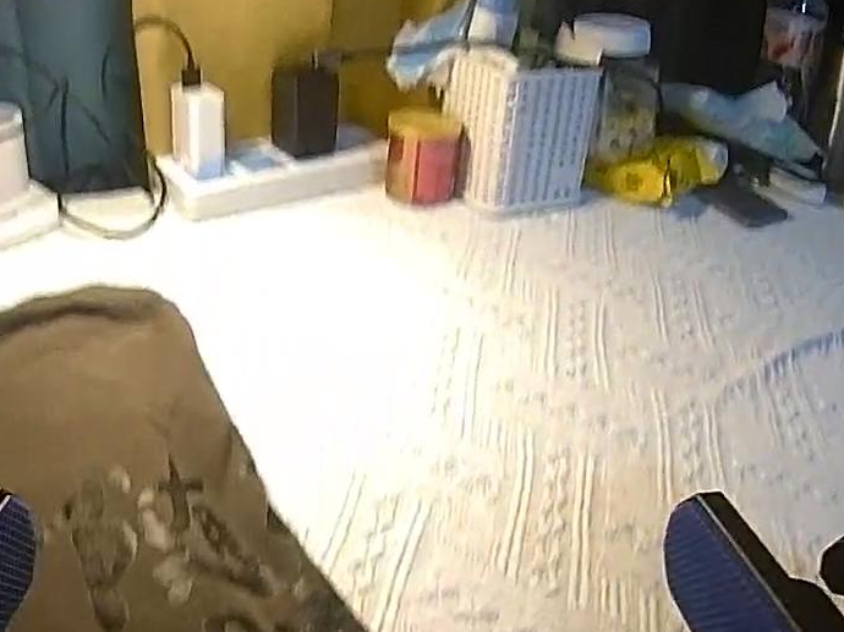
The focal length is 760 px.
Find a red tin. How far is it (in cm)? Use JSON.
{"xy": [425, 155], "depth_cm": 53.8}
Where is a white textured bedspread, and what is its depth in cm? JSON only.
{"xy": [603, 430], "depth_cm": 35.2}
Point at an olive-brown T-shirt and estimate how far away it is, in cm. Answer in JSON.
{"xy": [65, 575], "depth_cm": 24.4}
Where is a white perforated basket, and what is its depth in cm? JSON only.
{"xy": [527, 143], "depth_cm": 52.5}
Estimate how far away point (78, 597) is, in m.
0.237
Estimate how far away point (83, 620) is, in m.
0.229
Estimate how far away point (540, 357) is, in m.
0.403
